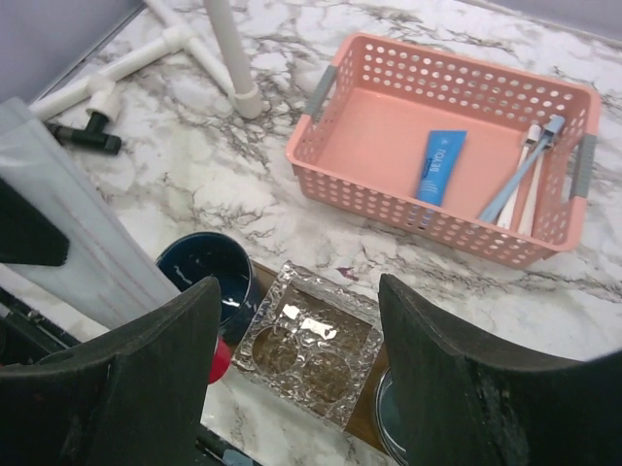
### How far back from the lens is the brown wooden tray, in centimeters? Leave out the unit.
34.4

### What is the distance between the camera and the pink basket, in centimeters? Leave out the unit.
50.0

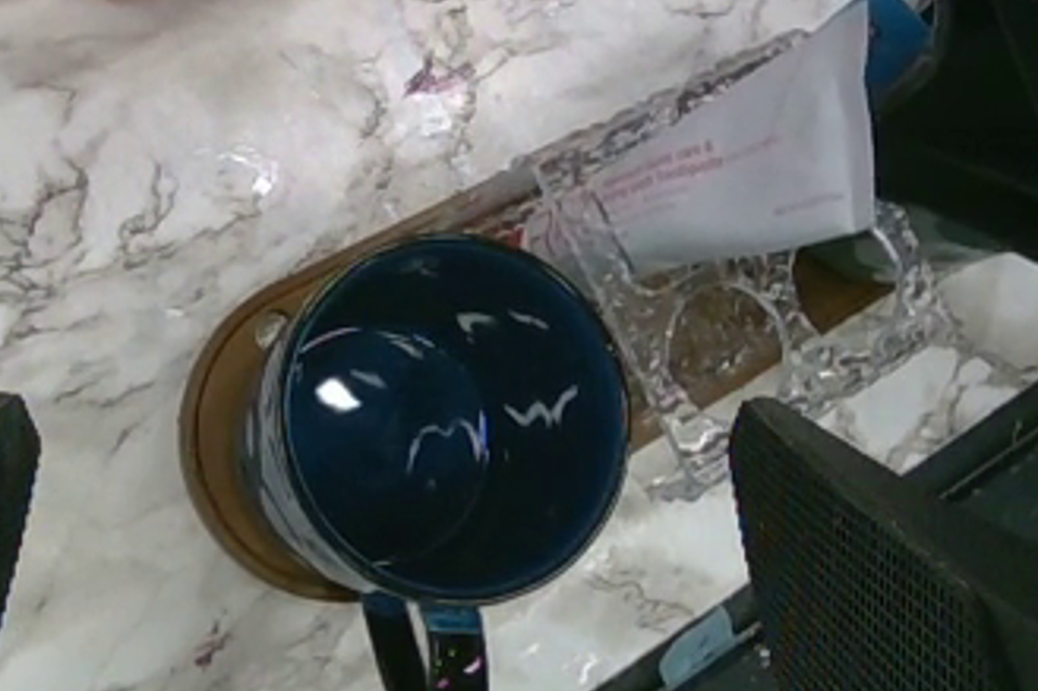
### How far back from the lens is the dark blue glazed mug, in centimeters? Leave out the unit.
36.8

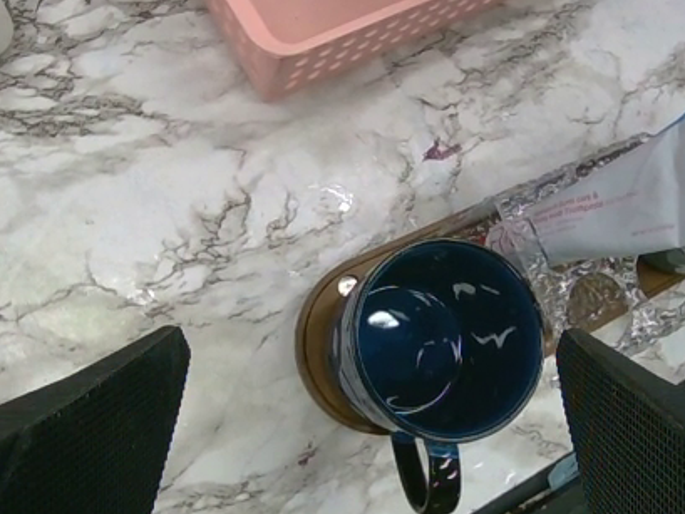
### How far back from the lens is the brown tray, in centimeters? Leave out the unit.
35.5

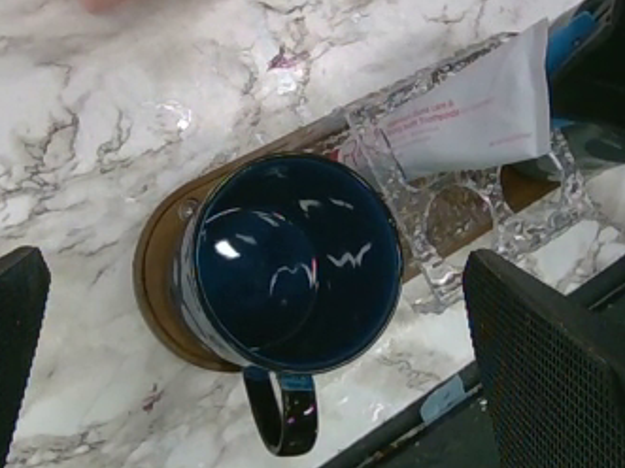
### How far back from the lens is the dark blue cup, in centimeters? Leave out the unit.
36.9

